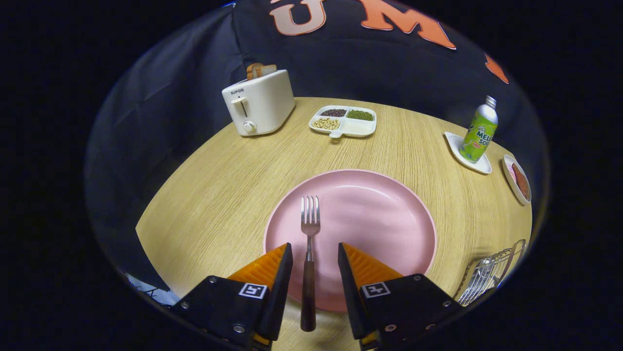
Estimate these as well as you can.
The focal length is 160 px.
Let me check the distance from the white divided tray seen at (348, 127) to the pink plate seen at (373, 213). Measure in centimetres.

23.0

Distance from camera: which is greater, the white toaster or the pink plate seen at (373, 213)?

white toaster

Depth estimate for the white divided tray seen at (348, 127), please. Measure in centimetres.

32.9

